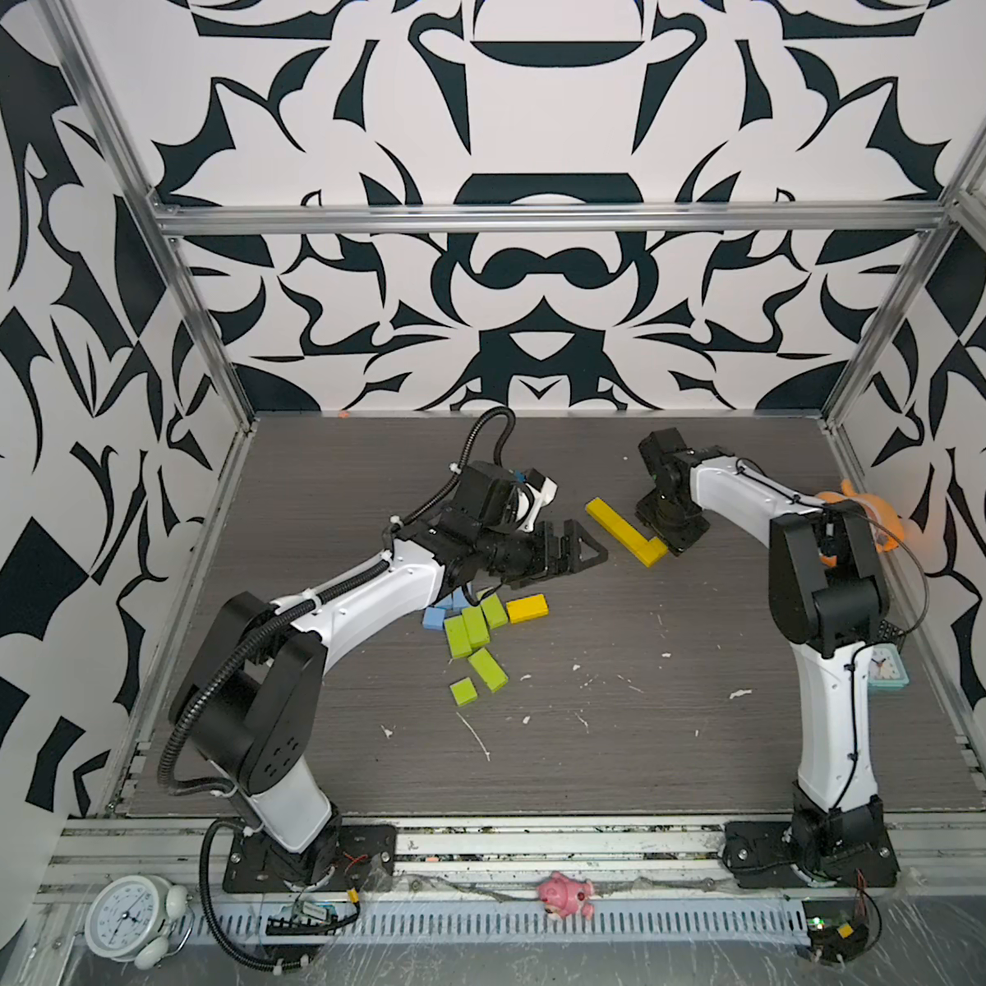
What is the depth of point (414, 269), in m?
1.031
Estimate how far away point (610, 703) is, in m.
0.881
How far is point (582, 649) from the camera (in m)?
0.926
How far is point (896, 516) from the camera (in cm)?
105.3
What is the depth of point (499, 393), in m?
1.240
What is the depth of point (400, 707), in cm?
87.3
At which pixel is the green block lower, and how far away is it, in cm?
(482, 662), 90.2 cm
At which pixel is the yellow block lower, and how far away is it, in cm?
(519, 610), 95.7 cm
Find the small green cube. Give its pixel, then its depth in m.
(463, 689), 0.880 m
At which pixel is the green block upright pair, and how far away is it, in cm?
(465, 633), 93.1 cm
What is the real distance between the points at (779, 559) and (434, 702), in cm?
51.9
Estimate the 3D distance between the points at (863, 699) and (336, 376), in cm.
99.2
